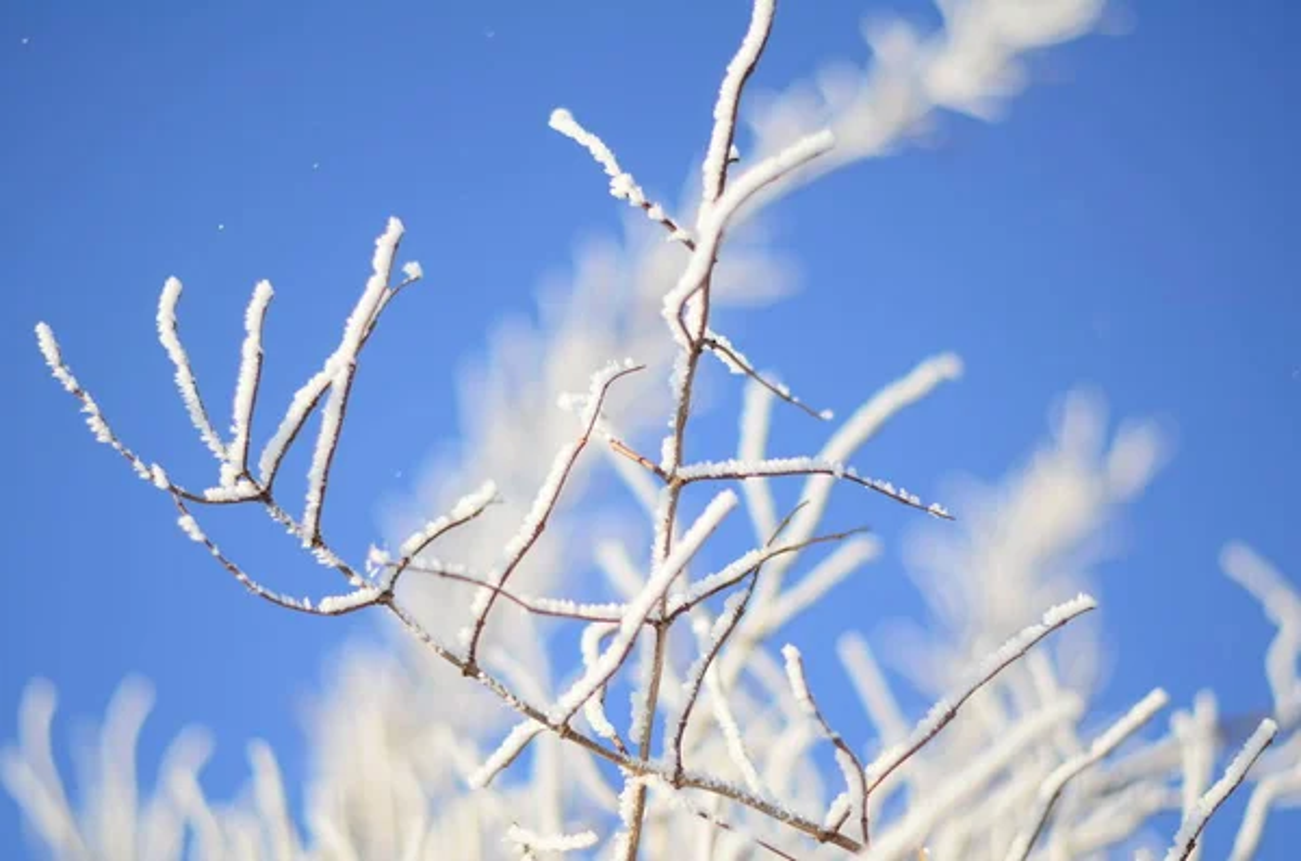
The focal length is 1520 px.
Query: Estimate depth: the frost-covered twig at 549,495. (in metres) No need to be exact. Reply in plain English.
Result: Around 0.33 m.
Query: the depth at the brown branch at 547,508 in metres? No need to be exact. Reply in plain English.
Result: Somewhere near 0.33 m.
